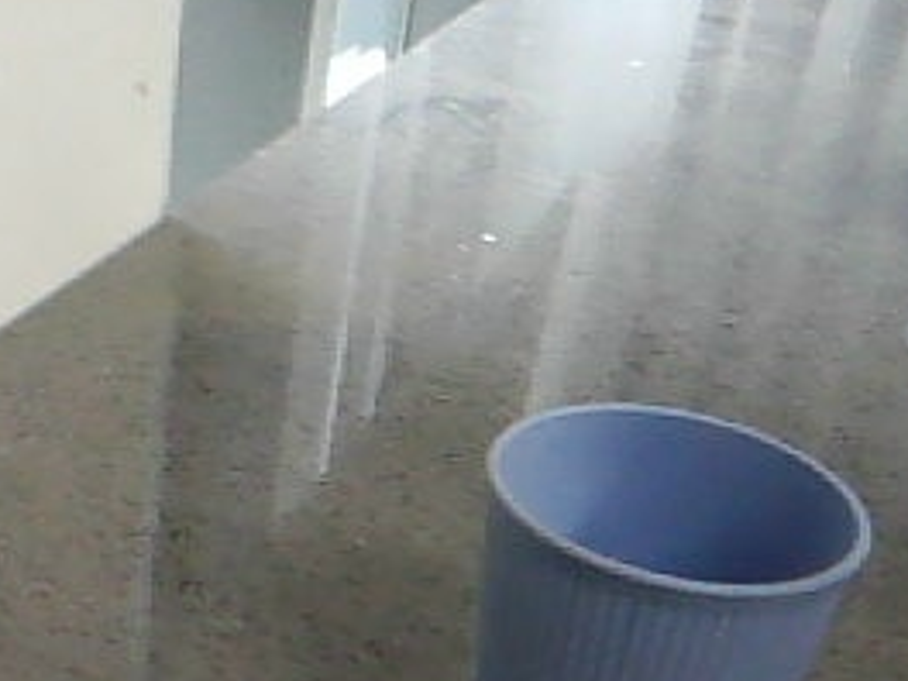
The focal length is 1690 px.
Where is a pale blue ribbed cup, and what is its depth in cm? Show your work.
Pixel: (679, 634)
Edges: (488, 516), (805, 674)
Span in pixels = sqrt((805 - 488)**2 + (674 - 516)**2) = 354 px
Actual span ~ 7.5 cm
Distance from the camera = focal length * actual span / span in pixels = 1690 * 7.5 / 354 = 35.8 cm
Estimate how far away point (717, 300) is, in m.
0.752
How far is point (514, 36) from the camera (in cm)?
111.8
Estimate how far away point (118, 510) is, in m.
0.538
